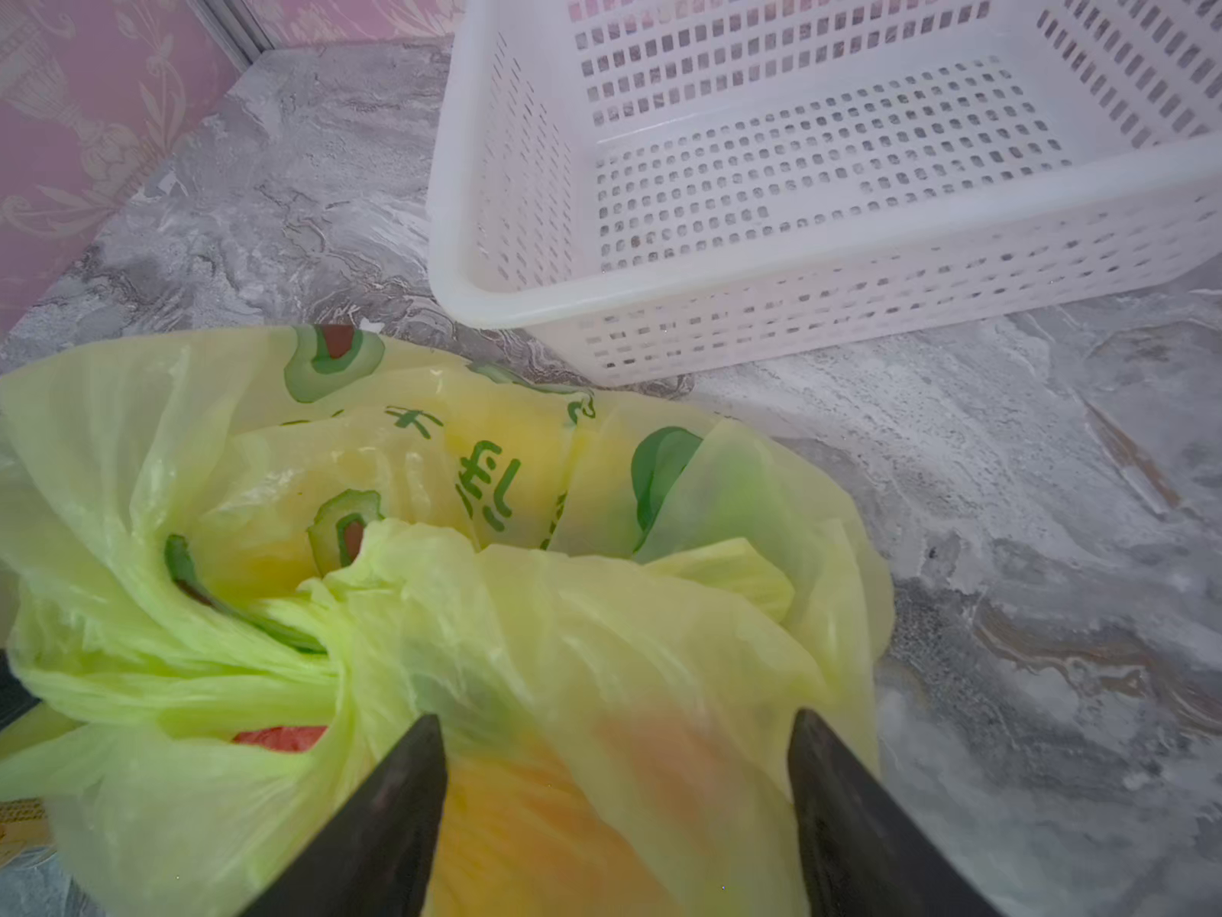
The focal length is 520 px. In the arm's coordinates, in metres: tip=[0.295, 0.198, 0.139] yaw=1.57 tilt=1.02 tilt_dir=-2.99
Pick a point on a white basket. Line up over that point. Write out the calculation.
White basket: at (722, 183)
Going straight down, the gripper lands at: (681, 755)
Error right in the picture ≈ 0.050 m
Error up in the picture ≈ 0.295 m
Picture right, in the arm's axes = (cos(yaw), sin(yaw)) = (cos(1.57), sin(1.57)) = (0.001, 1.000)
Picture up, in the arm's axes = (-sin(yaw), cos(yaw)) = (-1.000, 0.001)
Move = error right × picture right + error up × picture up = 0.050 × (0.001, 1.000) + 0.295 × (-1.000, 0.001) = (-0.295, 0.050) m
Goal = tip + move = (0.295, 0.198) + (-0.295, 0.050) = (0.000, 0.248) m
Length of the move = √((-0.295)² + 0.050²) = 0.299 m
Lined up already (within 0.02 m)? 0.299 ≥ 0.02, so no
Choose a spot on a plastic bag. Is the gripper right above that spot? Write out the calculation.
Plastic bag: at (237, 526)
Going straight down, the gripper lands at: (681, 755)
Error right in the picture ≈ -0.108 m
Error up in the picture ≈ 0.052 m
Picture right, in the arm's axes = (cos(yaw), sin(yaw)) = (cos(1.57), sin(1.57)) = (0.001, 1.000)
Picture up, in the arm's axes = (-sin(yaw), cos(yaw)) = (-1.000, 0.001)
Move = error right × picture right + error up × picture up = -0.108 × (0.001, 1.000) + 0.052 × (-1.000, 0.001) = (-0.052, -0.108) m
Goal = tip + move = (0.295, 0.198) + (-0.052, -0.108) = (0.243, 0.090) m
Length of the move = √((-0.052)² + (-0.108)²) = 0.120 m
Lined up (within 0.02 m)? 0.120 ≥ 0.02, so no
